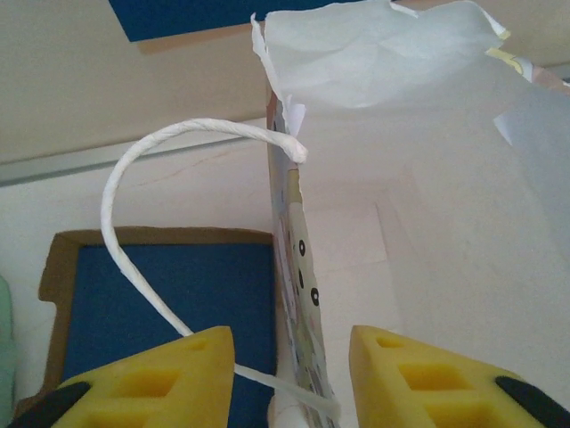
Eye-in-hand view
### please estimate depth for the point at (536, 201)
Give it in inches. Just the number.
16.1

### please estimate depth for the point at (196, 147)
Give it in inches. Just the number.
16.7

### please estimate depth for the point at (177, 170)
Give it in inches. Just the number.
16.3

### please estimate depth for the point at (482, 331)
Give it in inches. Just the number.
14.3

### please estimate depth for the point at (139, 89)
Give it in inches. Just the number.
14.1

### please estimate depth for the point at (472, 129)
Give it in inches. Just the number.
17.2

